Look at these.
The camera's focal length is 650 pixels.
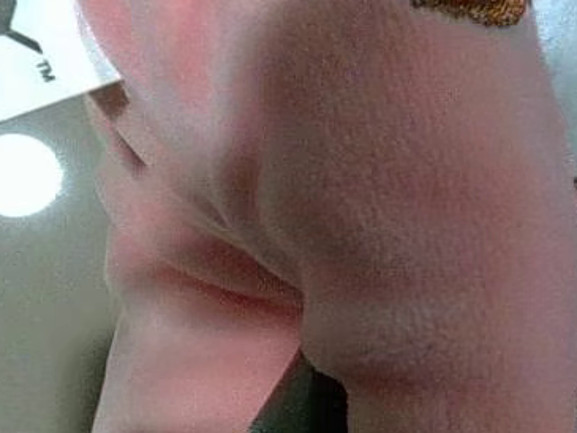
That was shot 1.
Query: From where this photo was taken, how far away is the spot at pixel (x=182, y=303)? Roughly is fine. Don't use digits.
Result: Twelve centimetres.
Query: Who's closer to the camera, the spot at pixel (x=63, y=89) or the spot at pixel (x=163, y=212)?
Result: The spot at pixel (x=63, y=89).
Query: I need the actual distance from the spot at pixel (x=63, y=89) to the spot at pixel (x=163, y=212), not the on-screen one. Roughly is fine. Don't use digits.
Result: Three centimetres.
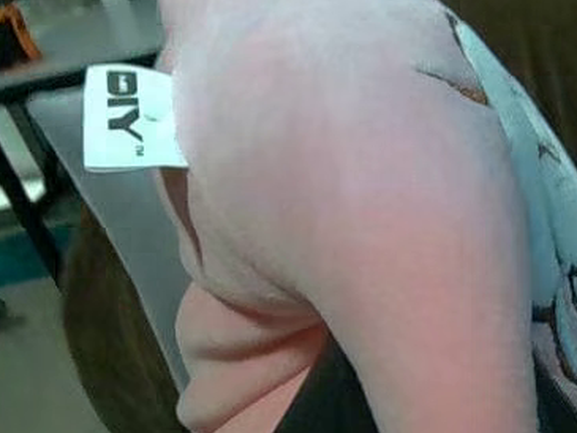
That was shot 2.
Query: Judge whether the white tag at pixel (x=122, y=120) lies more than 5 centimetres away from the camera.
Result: Yep.
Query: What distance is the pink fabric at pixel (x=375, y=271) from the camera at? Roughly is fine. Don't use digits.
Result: Six centimetres.
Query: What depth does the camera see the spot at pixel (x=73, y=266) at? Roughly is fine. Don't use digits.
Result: Sixty-five centimetres.
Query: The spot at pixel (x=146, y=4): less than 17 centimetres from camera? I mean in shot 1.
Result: Yep.
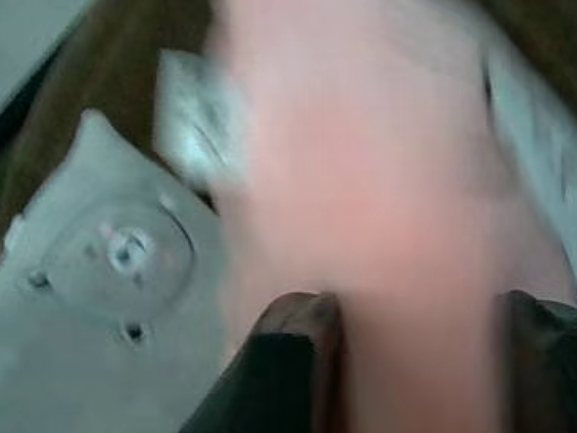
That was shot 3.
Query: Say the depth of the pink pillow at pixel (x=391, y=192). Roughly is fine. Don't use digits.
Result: Twelve centimetres.
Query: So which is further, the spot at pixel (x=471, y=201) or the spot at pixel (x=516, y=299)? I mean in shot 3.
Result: The spot at pixel (x=471, y=201).
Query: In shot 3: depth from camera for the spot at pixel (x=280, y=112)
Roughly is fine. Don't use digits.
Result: Fourteen centimetres.
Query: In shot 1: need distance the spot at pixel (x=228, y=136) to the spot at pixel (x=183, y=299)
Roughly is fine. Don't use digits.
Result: Six centimetres.
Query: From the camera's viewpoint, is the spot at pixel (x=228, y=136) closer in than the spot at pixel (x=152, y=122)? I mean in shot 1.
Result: Yep.
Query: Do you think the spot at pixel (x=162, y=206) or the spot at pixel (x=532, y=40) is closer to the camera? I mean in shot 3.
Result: The spot at pixel (x=162, y=206).
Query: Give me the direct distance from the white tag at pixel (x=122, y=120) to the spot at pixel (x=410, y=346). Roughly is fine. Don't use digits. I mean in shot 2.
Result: Eight centimetres.
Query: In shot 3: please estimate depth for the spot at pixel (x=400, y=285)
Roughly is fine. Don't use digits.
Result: Ten centimetres.
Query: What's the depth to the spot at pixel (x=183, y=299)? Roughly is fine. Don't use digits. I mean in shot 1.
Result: Twelve centimetres.
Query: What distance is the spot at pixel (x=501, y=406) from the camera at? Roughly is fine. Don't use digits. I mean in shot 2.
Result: Six centimetres.
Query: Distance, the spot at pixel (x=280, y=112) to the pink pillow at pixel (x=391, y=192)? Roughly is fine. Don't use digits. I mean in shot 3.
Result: Three centimetres.
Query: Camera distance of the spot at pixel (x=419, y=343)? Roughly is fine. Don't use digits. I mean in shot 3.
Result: Nine centimetres.
